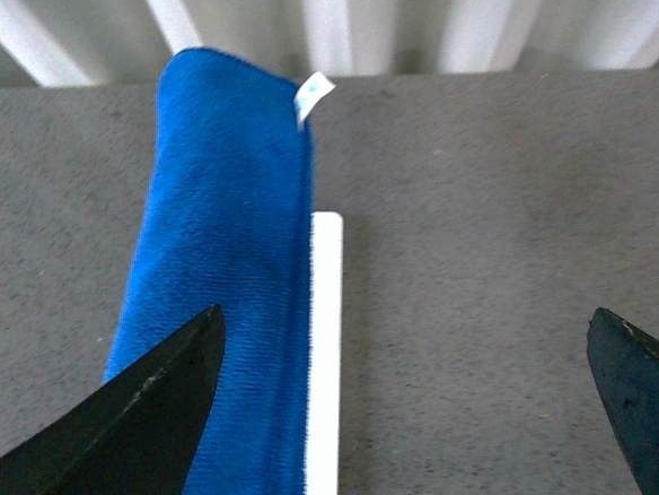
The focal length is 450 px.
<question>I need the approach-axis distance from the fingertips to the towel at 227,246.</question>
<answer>roughly 11.9 centimetres</answer>
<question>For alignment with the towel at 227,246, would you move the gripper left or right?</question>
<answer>left</answer>
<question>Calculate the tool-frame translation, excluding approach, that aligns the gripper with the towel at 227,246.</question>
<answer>7.7 centimetres to the left, then 5.4 centimetres down</answer>
